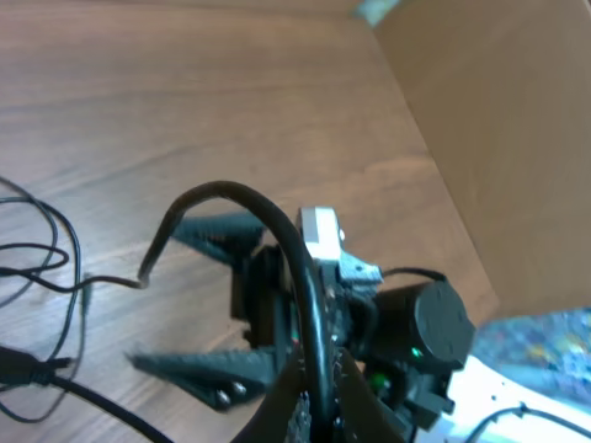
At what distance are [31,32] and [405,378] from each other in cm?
63.8

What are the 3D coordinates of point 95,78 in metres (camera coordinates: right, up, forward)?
(-0.284, 0.205, 0.592)

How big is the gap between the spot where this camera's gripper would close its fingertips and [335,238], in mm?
163

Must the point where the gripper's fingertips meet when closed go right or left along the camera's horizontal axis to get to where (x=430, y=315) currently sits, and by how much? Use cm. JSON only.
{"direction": "right", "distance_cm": 9.1}

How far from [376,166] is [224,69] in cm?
36.5

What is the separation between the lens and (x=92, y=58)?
0.599 meters

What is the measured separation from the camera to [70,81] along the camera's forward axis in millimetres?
573

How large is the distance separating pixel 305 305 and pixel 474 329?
0.877 ft

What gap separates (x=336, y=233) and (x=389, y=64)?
87.7 cm

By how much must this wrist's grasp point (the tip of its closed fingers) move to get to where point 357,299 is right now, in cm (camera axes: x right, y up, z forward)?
(4.3, -2.8, 22.1)

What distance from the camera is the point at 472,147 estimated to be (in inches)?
35.48

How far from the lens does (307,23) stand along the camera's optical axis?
2.898ft

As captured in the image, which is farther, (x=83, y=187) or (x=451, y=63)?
(x=451, y=63)

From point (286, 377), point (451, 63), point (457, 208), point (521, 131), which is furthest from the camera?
point (457, 208)

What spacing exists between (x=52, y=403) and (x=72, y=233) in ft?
0.635

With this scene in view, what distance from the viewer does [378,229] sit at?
2.649ft

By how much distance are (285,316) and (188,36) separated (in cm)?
60.1

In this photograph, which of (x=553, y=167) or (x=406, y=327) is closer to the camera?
(x=406, y=327)

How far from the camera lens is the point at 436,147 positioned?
97.4 centimetres

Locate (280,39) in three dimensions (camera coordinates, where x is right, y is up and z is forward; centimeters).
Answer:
(-2.9, 37.1, 82.0)

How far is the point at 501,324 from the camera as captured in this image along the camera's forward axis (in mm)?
987

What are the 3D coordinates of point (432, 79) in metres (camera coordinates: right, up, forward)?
(0.328, 0.339, 0.929)

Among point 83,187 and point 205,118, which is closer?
point 83,187

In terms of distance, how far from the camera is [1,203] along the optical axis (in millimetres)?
488

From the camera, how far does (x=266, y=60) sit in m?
0.782

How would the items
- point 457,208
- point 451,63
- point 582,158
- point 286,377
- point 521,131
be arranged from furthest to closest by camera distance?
point 457,208
point 451,63
point 521,131
point 582,158
point 286,377

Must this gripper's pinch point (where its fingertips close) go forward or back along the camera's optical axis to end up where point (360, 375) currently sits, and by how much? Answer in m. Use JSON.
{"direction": "back", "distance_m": 0.020}
